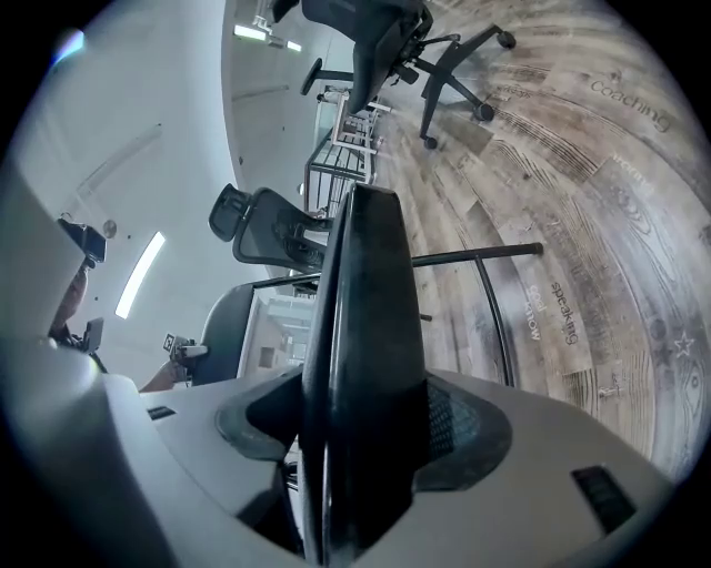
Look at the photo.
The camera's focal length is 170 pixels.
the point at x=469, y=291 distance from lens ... 47.0 cm
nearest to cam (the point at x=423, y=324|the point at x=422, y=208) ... the point at x=423, y=324
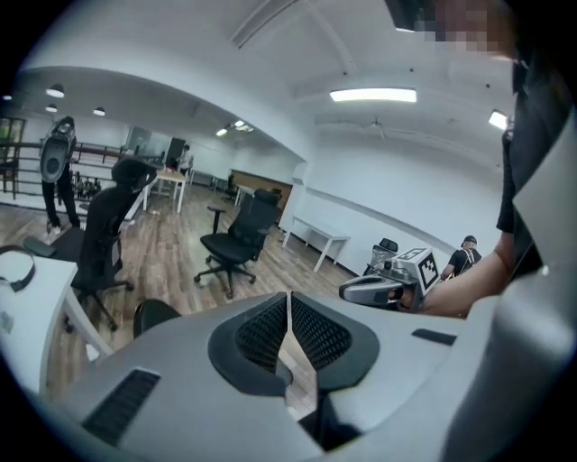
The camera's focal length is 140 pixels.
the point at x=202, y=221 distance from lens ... 253.2 cm
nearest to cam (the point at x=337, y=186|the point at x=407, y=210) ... the point at x=407, y=210
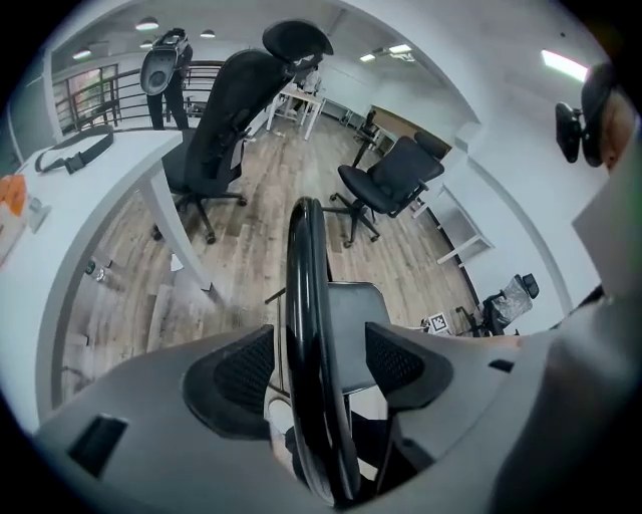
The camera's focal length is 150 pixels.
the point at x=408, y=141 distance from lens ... 111.7 cm
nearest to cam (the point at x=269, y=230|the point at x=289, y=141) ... the point at x=269, y=230
